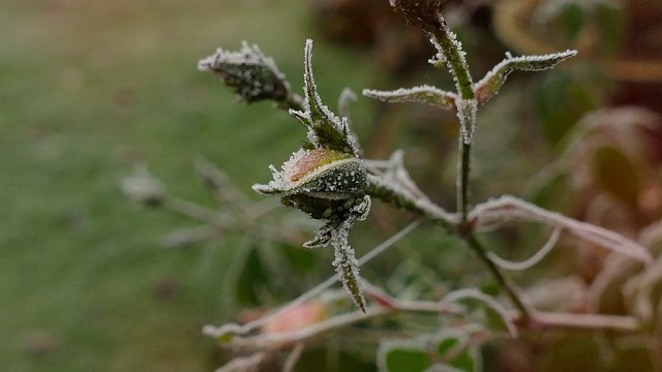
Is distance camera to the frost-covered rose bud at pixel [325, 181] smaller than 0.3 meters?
yes
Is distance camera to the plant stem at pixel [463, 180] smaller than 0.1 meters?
no
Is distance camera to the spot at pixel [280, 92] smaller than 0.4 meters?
yes
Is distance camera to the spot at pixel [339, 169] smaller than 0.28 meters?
yes
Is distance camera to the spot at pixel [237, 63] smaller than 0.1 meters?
no
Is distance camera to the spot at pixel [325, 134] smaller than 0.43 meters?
yes
